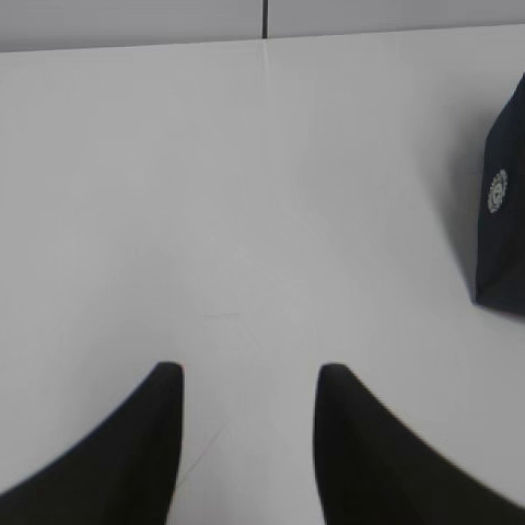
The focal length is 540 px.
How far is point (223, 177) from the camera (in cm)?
51.8
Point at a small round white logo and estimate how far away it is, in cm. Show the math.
Pixel: (498, 191)
Opposite edges: (491, 213), (503, 170)
Apparent size = √((503 − 491)² + (213 − 170)²) = 45 px
Real size ≈ 3.4 cm
Depth = focal length × real size / apparent size = 540 × 3.4 / 45 = 40.8 cm
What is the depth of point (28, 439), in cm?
34.8
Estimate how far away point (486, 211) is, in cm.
43.9
